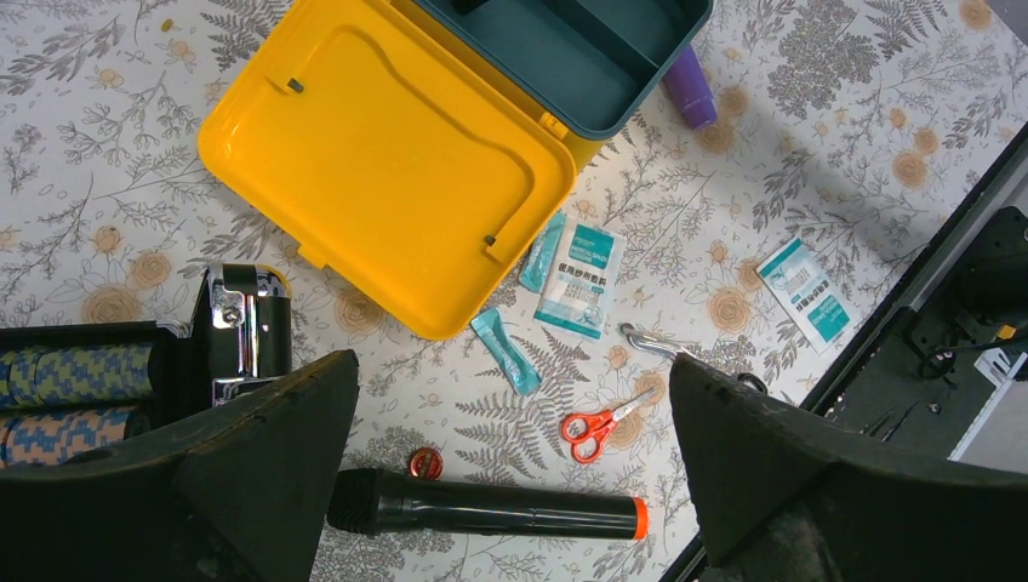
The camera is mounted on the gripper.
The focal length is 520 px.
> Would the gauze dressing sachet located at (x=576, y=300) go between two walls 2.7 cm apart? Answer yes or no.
no
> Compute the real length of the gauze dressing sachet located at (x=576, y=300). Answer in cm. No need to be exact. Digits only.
9
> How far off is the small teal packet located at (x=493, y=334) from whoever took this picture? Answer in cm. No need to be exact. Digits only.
43
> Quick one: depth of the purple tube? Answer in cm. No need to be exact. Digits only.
47
